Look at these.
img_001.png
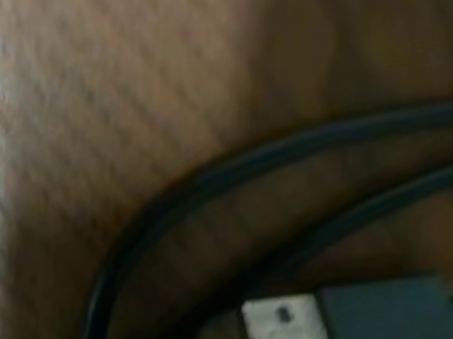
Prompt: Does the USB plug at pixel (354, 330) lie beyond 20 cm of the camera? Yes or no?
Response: No.

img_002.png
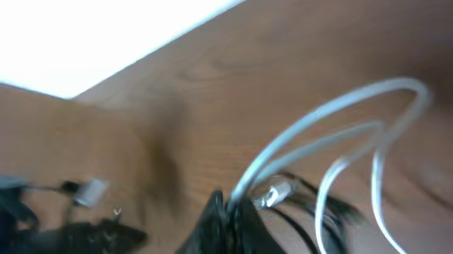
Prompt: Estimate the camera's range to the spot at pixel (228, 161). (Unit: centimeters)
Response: The photo places the spot at pixel (228, 161) at a depth of 34 cm.

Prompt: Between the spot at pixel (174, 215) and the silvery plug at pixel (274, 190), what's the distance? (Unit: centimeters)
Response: The straight-line distance between the spot at pixel (174, 215) and the silvery plug at pixel (274, 190) is 19 cm.

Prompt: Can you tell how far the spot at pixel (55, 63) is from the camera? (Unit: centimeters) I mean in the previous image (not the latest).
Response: Looking through the camera, the spot at pixel (55, 63) is about 8 cm away.

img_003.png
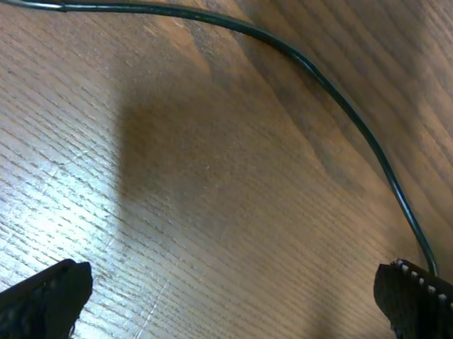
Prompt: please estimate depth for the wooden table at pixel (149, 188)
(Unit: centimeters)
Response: The estimated depth of the wooden table at pixel (149, 188) from the camera is 15 cm.

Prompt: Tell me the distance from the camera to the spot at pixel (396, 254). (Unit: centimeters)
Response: The z-distance from the camera to the spot at pixel (396, 254) is 18 cm.

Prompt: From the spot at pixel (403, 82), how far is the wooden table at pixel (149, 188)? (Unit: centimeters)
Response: The spot at pixel (403, 82) and the wooden table at pixel (149, 188) are 14 cm apart.

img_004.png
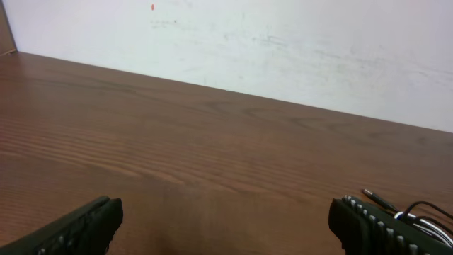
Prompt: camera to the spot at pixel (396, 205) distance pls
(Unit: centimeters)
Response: In this image, the depth of the spot at pixel (396, 205) is roughly 36 cm.

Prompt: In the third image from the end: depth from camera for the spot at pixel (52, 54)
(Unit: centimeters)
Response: The camera sees the spot at pixel (52, 54) at a depth of 65 cm.

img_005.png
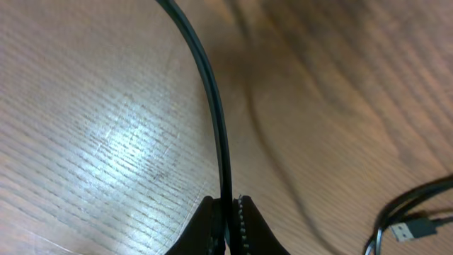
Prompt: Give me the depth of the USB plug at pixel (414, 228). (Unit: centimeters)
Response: The photo places the USB plug at pixel (414, 228) at a depth of 19 cm.

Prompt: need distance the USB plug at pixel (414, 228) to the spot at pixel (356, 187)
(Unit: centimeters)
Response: The actual distance between the USB plug at pixel (414, 228) and the spot at pixel (356, 187) is close to 6 cm.

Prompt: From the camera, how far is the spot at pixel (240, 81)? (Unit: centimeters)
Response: The spot at pixel (240, 81) sits 15 cm from the camera.

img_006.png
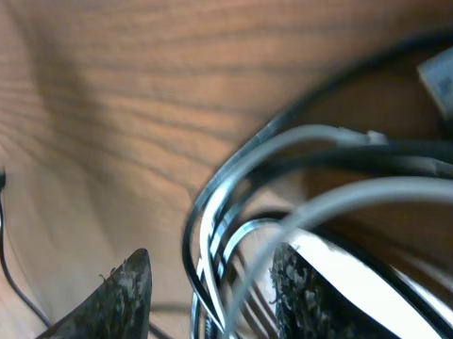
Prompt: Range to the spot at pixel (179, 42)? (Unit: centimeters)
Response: The z-distance from the camera to the spot at pixel (179, 42) is 13 cm.

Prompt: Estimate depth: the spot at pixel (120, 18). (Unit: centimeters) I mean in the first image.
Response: Looking through the camera, the spot at pixel (120, 18) is about 8 cm away.

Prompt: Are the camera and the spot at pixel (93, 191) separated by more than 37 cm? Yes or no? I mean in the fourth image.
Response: No.

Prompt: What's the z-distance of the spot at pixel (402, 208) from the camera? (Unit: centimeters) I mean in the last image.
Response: The depth of the spot at pixel (402, 208) is 9 cm.

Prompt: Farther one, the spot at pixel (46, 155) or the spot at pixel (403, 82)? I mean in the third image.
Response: As for the spot at pixel (46, 155) and the spot at pixel (403, 82), the farther away is the spot at pixel (403, 82).

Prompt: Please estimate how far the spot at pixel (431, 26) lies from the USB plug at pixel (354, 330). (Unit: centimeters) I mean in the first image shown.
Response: The distance separating the spot at pixel (431, 26) and the USB plug at pixel (354, 330) is roughly 5 cm.

